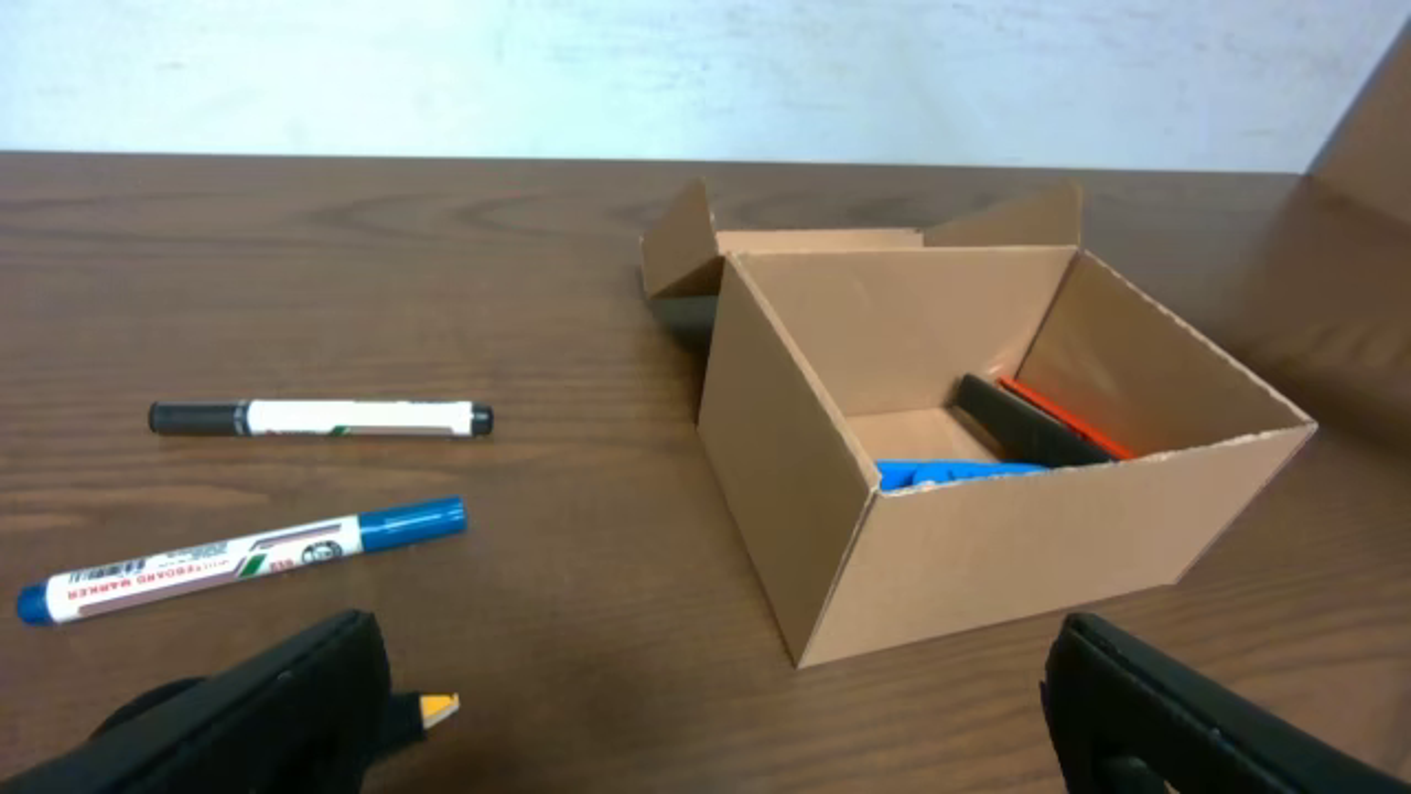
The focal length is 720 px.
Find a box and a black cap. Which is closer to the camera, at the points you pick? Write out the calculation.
Box: pixel (865, 312), depth ≈ 34.1 cm
Black cap: pixel (173, 417), depth ≈ 30.1 cm
Compare the depths: 30.1 < 34.1
Closer: black cap
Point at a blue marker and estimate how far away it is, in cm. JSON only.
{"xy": [80, 594], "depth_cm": 23.4}
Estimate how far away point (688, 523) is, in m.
0.312
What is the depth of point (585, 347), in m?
0.399
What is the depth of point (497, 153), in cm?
58.1
